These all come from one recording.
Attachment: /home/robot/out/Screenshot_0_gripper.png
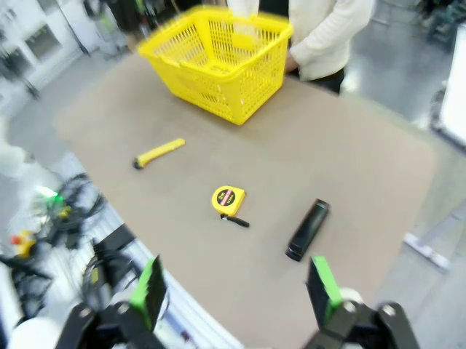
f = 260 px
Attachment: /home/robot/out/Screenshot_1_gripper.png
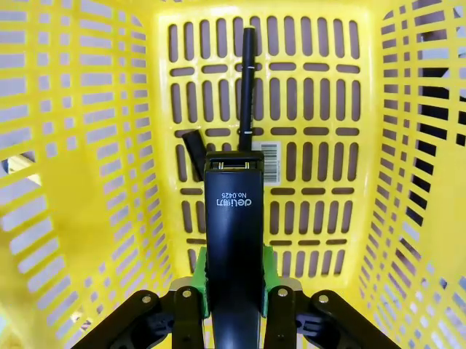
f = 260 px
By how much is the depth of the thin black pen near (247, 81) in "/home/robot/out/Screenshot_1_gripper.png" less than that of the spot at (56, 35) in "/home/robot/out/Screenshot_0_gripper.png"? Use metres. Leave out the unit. 2.755
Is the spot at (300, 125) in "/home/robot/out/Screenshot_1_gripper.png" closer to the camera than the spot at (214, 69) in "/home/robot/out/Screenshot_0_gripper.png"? yes
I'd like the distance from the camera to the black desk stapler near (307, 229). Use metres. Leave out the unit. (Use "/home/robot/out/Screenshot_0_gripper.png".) 0.444
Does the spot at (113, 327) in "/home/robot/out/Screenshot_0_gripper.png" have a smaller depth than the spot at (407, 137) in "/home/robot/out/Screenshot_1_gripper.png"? yes
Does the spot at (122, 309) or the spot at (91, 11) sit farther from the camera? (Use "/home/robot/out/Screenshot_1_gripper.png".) spot at (91, 11)
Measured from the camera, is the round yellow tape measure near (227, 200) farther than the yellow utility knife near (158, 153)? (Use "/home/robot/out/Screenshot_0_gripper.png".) no
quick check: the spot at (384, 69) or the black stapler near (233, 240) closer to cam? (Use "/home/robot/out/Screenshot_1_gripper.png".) black stapler near (233, 240)
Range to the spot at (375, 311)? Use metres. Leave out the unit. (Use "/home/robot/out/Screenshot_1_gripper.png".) 0.191
